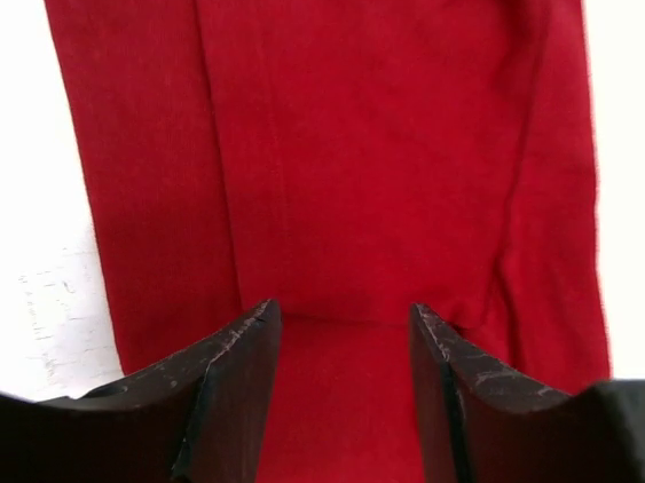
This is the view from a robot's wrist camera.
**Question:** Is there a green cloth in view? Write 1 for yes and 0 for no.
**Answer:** 0

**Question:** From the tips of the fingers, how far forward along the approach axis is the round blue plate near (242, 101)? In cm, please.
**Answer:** Not visible

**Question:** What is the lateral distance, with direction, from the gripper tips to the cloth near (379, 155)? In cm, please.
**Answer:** 1.5 right

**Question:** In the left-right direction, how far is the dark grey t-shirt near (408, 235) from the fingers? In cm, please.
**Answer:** No dark grey t-shirt visible

